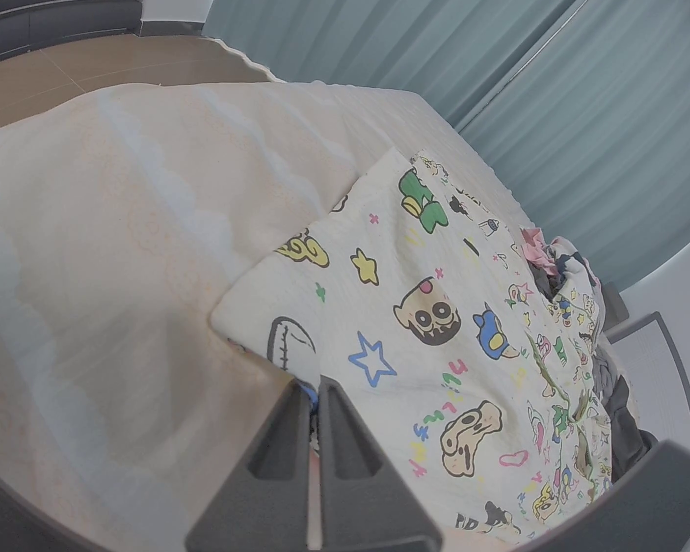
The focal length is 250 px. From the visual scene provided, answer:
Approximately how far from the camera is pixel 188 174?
103 millimetres

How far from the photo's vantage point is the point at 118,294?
0.209 feet

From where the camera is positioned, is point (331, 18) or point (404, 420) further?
point (331, 18)

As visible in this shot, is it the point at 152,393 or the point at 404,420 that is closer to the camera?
the point at 152,393

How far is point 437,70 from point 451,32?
0.205 metres

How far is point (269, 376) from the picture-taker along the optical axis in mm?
85

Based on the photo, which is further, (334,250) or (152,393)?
(334,250)

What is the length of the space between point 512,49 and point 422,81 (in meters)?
0.471

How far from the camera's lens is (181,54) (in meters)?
0.832

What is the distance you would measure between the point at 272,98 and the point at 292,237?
174 millimetres

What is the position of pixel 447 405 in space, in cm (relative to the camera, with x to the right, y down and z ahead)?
(5.2, 6.5, 12.0)

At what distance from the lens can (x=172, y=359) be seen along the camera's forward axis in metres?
0.067

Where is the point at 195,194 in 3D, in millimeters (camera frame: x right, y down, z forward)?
(-68, -36, 100)

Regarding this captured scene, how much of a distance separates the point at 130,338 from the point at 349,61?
1.509 metres

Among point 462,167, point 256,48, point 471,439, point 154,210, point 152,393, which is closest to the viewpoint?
point 152,393

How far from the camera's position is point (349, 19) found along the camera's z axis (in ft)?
2.936

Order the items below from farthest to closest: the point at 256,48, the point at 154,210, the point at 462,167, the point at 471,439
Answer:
1. the point at 256,48
2. the point at 462,167
3. the point at 471,439
4. the point at 154,210

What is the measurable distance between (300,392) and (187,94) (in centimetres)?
20.0

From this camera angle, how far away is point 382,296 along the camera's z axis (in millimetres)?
130

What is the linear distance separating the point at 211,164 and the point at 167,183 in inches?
1.15

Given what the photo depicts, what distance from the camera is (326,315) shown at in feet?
0.335

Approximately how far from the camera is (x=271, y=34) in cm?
101.1

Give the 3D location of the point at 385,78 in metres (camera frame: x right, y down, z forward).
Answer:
(0.236, -0.992, 1.073)
